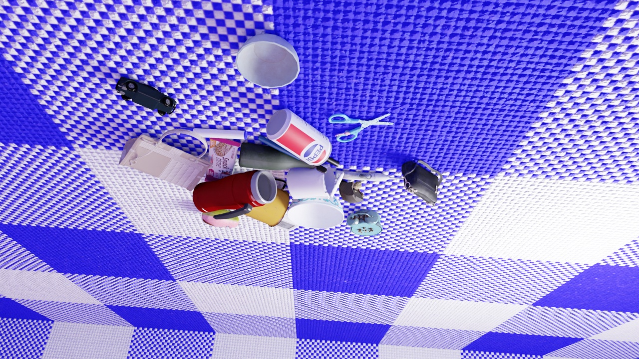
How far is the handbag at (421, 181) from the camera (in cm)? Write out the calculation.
Edges: (401, 167), (437, 191)
Physical size parallel to the image plane ~ 9.9 cm
Apparent size = sqrt((437 - 401)**2 + (191 - 167)**2) = 43 px
Focal length ~ 460 px
Depth = focal length * physical size / apparent size = 460 * 9.9 / 43 = 105.9 cm
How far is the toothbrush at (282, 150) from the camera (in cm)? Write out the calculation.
Edges: (258, 137), (325, 171)
Physical size parallel to the image plane ~ 16.4 cm
Apparent size = sqrt((325 - 258)**2 + (171 - 137)**2) = 75 px
Depth = focal length * physical size / apparent size = 460 * 16.4 / 75 = 100.6 cm
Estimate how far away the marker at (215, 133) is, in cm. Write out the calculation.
Edges: (185, 128), (245, 131)
Physical size parallel to the image plane ~ 13.0 cm
Apparent size = sqrt((245 - 185)**2 + (131 - 128)**2) = 60 px
Depth = focal length * physical size / apparent size = 460 * 13.0 / 60 = 99.7 cm
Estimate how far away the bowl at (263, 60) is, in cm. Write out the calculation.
Edges: (235, 60), (299, 60)
Physical size parallel to the image plane ~ 10.6 cm
Apparent size = 299 - 235 = 64 px
Depth = focal length * physical size / apparent size = 460 * 10.6 / 64 = 76.2 cm
